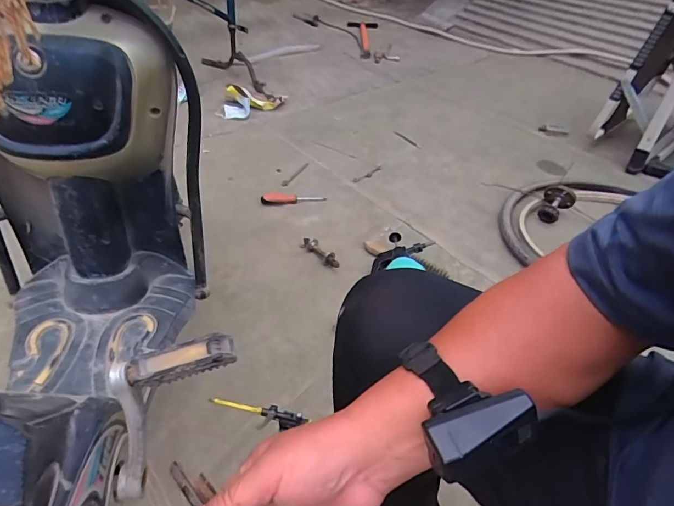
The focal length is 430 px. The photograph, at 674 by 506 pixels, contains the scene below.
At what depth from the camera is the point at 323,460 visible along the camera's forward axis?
280 millimetres

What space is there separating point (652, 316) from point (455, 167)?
4.189 feet

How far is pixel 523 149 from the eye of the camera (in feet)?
5.002

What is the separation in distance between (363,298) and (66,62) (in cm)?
43.5

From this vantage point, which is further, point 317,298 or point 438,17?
point 438,17

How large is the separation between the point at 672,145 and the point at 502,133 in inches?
21.38

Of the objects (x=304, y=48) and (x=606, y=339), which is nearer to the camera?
(x=606, y=339)

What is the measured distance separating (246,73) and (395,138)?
3.379 ft

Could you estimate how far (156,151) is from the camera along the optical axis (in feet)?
2.096

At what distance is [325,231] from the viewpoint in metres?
1.226

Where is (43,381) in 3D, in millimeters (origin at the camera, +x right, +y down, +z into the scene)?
(-396, 173, 567)

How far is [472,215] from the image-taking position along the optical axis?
132.6 cm

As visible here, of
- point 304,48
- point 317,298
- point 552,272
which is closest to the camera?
point 552,272

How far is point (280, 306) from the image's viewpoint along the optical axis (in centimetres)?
100.5

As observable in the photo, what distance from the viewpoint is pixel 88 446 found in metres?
0.382

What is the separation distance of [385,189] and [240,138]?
652mm

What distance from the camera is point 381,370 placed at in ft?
1.353

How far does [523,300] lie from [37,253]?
0.732m

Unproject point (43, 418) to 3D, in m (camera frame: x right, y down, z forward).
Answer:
(-0.241, 0.135, 0.344)

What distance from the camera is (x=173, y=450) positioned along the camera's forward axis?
0.747 metres

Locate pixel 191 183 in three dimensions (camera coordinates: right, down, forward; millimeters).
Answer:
(-233, -111, 681)

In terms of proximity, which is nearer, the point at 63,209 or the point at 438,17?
the point at 63,209

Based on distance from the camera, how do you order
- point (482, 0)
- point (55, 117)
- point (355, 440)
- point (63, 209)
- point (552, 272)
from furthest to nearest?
point (482, 0) → point (63, 209) → point (55, 117) → point (552, 272) → point (355, 440)
